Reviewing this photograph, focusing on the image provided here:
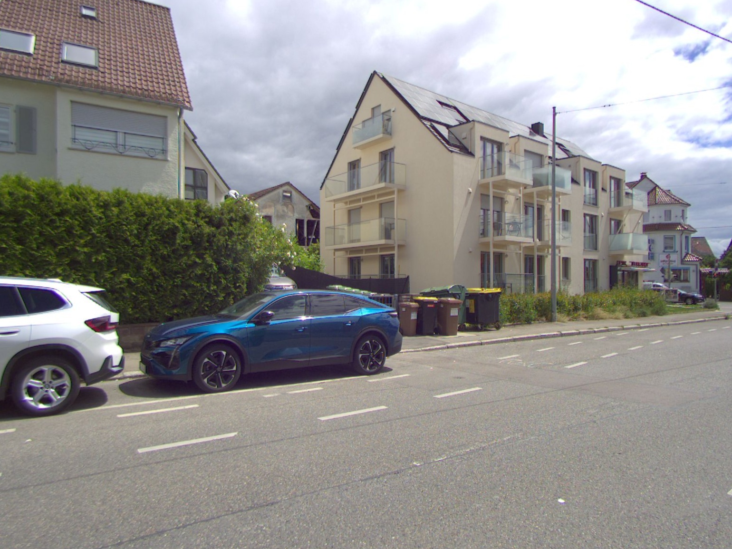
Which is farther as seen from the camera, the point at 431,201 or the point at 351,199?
the point at 351,199

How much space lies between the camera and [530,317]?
59.4 ft

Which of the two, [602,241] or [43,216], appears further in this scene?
[602,241]

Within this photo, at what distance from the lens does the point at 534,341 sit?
12940 mm

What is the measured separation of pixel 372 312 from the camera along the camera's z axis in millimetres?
8599

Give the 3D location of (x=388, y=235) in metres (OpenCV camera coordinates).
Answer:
(1.12, -1.88, 23.80)

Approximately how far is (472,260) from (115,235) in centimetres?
1725

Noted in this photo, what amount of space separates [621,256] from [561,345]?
24554 mm

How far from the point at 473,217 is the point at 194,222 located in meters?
15.8

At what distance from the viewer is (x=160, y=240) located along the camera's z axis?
9929mm

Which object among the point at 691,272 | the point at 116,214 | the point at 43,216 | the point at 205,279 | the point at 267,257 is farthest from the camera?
the point at 691,272

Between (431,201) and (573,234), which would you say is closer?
(431,201)

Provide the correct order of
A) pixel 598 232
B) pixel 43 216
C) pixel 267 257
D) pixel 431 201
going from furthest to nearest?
pixel 598 232, pixel 431 201, pixel 267 257, pixel 43 216

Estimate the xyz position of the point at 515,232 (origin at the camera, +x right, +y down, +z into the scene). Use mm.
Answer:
(7956, -2186, 25703)

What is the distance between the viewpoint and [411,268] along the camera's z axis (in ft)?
78.9

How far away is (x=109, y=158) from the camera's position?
48.5ft

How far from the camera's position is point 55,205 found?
873cm

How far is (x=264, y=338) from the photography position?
7.18m

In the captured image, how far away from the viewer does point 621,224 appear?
3428 cm

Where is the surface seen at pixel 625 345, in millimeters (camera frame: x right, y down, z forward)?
(6514, 1719, 12190)

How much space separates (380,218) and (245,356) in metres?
17.6

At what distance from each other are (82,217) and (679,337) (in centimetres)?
1584

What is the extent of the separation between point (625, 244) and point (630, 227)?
175 inches
